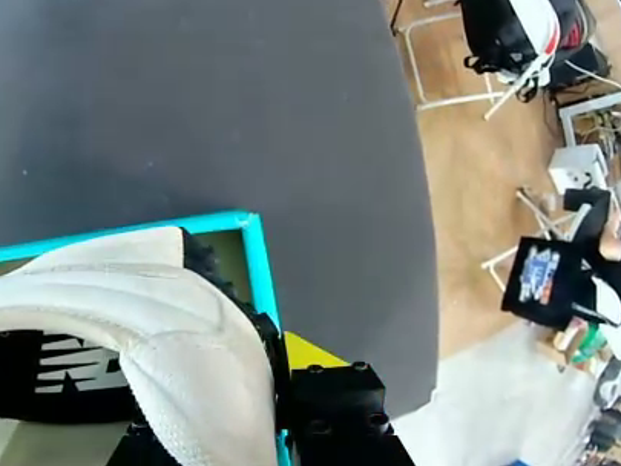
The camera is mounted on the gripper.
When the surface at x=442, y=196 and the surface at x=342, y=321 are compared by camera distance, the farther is the surface at x=442, y=196.
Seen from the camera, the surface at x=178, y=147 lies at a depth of 32 cm.
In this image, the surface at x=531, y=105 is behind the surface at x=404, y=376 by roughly 102 cm.
